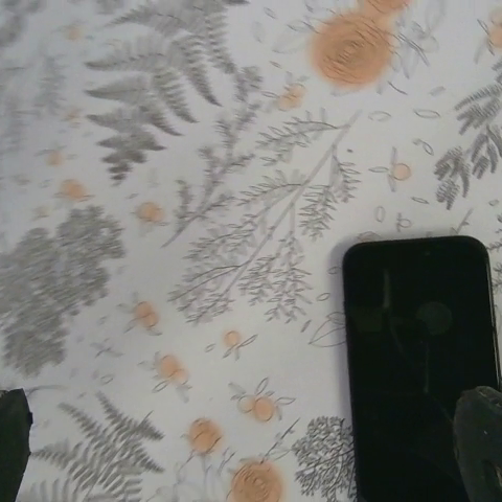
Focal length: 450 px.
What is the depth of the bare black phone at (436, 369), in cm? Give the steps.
Actual size ≈ 7.2 cm
Opposite edges: (349, 376), (500, 365)
Size in the image = √((500 − 349)² + (376 − 365)²) = 151 px
Depth = focal length × actual size / size in the image = 450 × 7.2 / 151 = 21.5 cm
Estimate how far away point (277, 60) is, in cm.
27.0
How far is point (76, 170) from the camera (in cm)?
29.7
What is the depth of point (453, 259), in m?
0.23
